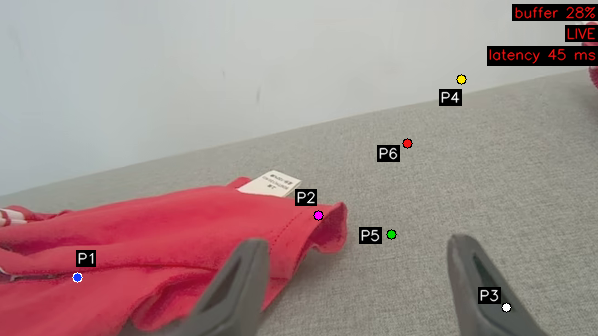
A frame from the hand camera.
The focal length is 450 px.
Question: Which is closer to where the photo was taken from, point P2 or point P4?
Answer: point P2

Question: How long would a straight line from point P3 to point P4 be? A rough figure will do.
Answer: about 57 cm

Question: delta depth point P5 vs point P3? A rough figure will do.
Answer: about 17 cm

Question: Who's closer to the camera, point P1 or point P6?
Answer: point P1

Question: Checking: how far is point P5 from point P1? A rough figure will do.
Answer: about 17 cm

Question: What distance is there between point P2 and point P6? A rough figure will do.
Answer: about 16 cm

